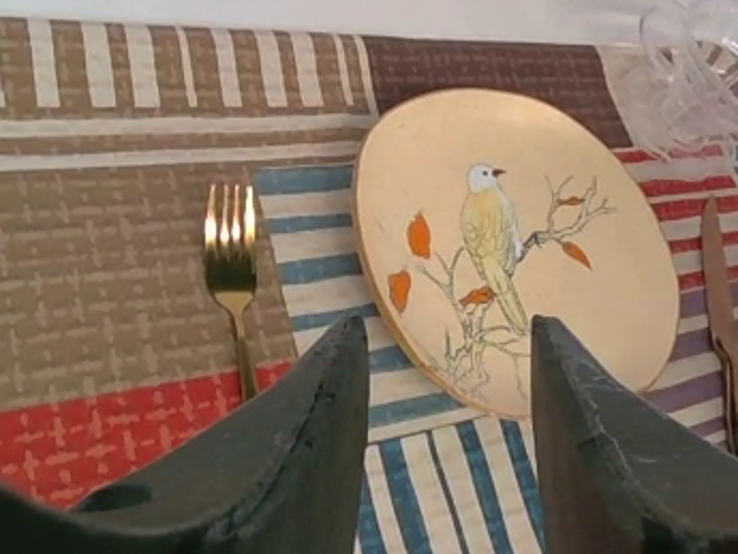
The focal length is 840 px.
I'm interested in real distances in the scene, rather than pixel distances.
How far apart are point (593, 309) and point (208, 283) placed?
0.692ft

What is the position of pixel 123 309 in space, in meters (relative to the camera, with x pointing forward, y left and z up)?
(0.377, 0.106, -0.013)

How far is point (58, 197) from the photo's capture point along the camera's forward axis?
0.387 meters

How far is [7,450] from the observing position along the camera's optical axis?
0.337m

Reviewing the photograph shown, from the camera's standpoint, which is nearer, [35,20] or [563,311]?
[35,20]

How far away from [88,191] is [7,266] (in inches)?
1.96

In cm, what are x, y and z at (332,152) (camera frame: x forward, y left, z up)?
(45.3, 1.9, 6.7)

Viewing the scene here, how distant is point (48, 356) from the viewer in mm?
357

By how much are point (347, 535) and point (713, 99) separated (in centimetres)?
47.5

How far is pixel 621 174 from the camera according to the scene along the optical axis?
495 millimetres

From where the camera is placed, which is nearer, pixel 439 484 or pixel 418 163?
pixel 439 484

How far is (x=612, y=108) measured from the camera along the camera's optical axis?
21.78 inches

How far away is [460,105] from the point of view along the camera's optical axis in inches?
18.60

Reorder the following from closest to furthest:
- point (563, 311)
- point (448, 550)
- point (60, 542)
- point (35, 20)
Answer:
point (60, 542), point (448, 550), point (35, 20), point (563, 311)

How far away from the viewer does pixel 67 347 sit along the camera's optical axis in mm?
361

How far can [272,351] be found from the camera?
39.4 cm

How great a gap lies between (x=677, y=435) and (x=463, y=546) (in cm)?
31.4

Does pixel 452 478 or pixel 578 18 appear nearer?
pixel 452 478

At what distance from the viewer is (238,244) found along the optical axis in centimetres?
40.4

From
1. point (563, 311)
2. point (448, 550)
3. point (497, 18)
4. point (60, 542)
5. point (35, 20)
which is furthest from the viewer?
point (497, 18)

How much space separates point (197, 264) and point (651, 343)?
24.5 cm

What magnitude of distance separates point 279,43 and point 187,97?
65 millimetres

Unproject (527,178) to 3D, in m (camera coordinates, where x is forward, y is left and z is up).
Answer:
(0.486, -0.094, 0.058)
